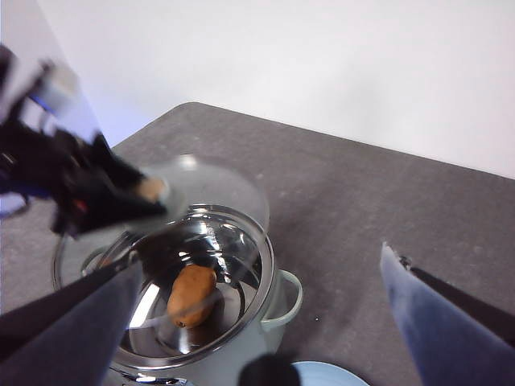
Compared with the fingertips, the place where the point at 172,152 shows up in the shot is higher.
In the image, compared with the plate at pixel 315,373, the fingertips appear higher.
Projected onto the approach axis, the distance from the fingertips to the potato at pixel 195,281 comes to 284 mm.
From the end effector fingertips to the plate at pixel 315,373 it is 378 mm.
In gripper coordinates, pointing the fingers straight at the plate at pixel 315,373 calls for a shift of 65 mm to the right and 299 mm down.
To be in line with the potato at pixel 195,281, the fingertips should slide 88 mm to the left.
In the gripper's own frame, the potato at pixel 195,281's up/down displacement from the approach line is 208 mm down.
